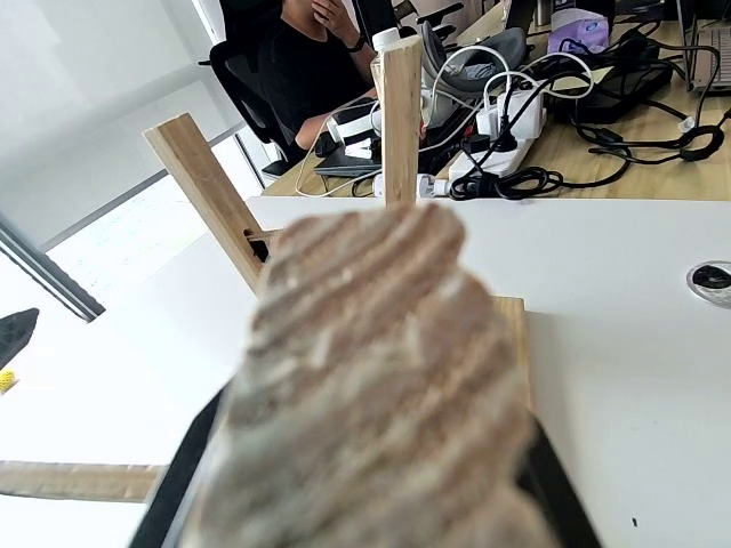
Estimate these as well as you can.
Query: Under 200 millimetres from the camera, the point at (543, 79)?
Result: nope
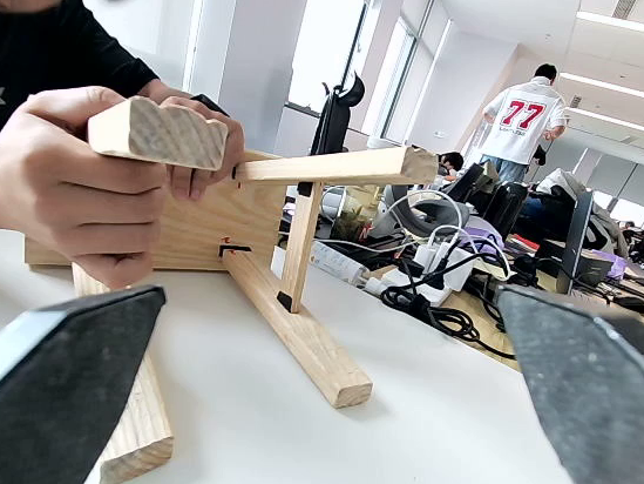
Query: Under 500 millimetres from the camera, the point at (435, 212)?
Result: nope
